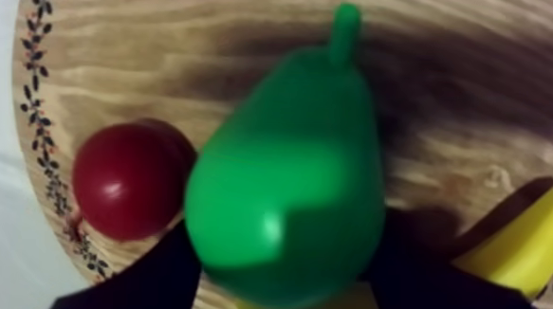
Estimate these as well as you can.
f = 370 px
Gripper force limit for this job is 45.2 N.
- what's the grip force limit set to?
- The grip force limit is 45.2 N.
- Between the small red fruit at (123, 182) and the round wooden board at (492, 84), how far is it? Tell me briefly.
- Looks like 151 millimetres.
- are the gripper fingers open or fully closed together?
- They're apart, one on either side of the frame's middle.
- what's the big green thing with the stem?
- a toy pear
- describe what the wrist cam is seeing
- A green toy pear sits between dark gripper fingers over a wood-grain surface, with a round red object to its left and yellow objects partly in view along the bottom and right.
